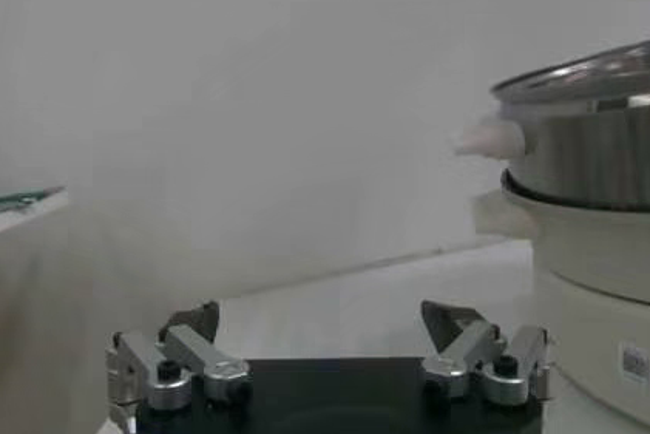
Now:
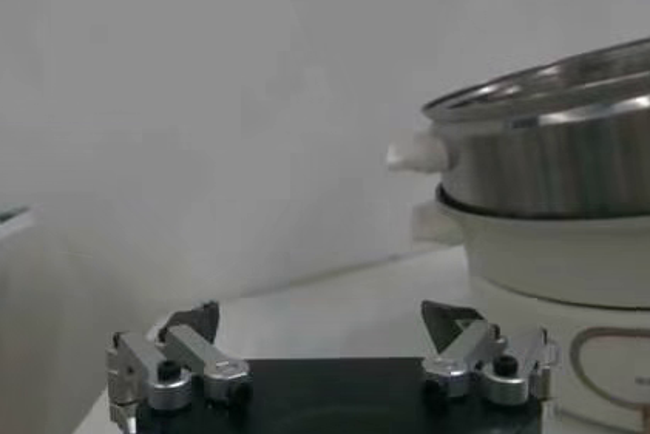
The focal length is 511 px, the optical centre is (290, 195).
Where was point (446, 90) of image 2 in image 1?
[500, 75]
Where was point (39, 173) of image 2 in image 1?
[74, 152]
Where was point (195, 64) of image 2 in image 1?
[236, 43]
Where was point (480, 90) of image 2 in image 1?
[547, 73]
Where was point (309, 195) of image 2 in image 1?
[350, 182]
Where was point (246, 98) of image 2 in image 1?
[287, 79]
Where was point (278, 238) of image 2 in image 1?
[316, 226]
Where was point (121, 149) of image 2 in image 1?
[157, 129]
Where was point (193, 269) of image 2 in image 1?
[227, 255]
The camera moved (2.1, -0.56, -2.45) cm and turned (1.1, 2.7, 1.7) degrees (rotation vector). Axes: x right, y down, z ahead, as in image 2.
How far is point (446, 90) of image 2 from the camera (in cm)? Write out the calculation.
In image 1: (500, 75)
Lens distortion: small
Without the rotation = (500, 75) rotated by (-1.1, -2.7, -1.7) degrees = (468, 82)
Disparity in x = 468 - 446 = 22 px
Pixels from centre = 468 - 290 = 178 px
Depth = (focal length × move right - pixels from centre × move ahead) / disparity = (511 × 2.1 - 178 × (-2.45)) / 22 = (1073.1 - (-436.1)) / 22 = 1509.2 / 22 = 68.6 cm
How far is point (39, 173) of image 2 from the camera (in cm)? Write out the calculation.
In image 1: (74, 152)
Lens distortion: small
Without the rotation = (74, 152) rotated by (-1.1, -2.7, -1.7) degrees = (44, 168)
Disparity in x = 44 - 39 = 5 px, too small to triangulate
Estimated depth ≈ 76.5 cm
